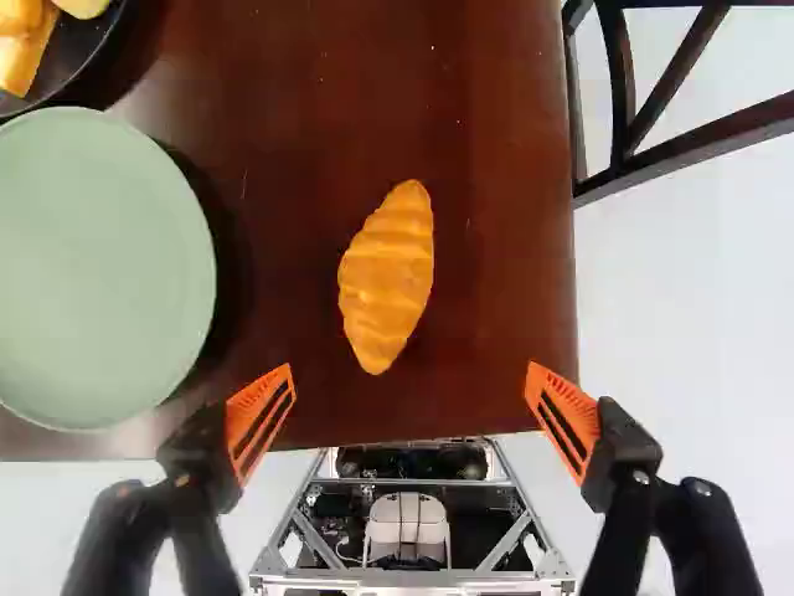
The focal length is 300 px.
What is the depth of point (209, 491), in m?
0.104
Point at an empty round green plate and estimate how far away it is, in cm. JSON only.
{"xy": [99, 266], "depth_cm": 22.5}
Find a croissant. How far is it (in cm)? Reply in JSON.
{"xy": [386, 277], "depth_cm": 19.4}
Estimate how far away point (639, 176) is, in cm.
42.3
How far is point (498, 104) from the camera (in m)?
0.222
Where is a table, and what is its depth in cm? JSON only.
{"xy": [495, 225], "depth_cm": 23.1}
